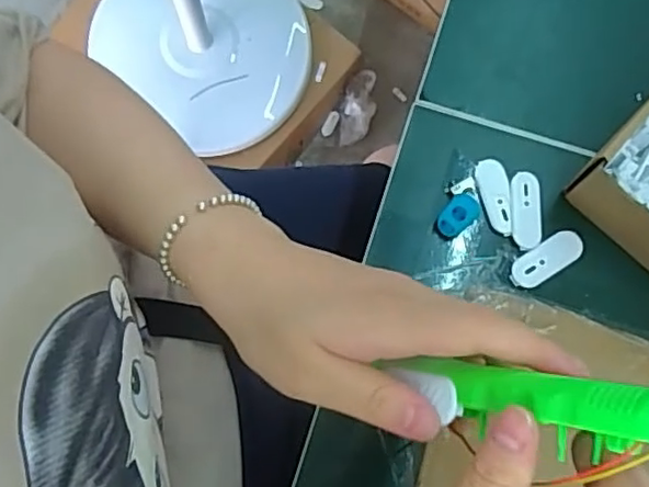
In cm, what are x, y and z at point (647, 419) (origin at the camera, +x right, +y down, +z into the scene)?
(9.7, 5.3, 20.2)

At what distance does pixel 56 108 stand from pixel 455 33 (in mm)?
263

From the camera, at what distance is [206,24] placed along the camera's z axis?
112.3 centimetres

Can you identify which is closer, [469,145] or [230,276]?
[230,276]

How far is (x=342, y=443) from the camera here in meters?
0.41

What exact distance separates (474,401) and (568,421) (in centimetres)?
4.1

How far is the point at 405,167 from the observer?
436mm

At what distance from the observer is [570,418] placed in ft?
0.72

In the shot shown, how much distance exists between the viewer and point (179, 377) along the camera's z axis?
1.366ft

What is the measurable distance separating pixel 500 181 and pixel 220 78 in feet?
2.56

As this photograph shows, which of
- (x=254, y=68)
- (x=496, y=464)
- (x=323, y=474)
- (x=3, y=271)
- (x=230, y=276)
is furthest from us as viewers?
(x=254, y=68)

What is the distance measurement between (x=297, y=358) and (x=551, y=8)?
12.78 inches

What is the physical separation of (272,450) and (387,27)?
0.97 metres

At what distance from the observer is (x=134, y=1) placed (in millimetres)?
1113

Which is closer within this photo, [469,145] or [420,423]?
[420,423]

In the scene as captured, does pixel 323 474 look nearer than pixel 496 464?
No

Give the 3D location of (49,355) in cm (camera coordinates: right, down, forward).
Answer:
(-10.7, 4.4, 26.2)

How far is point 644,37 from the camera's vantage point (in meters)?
0.45

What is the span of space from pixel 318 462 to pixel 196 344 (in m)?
0.11

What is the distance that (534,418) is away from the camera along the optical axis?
228mm

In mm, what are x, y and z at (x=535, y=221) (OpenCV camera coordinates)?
(133, -14, 423)

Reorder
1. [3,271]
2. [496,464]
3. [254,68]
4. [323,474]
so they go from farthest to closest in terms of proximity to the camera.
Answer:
[254,68]
[323,474]
[3,271]
[496,464]

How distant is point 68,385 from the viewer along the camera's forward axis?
25.9 centimetres
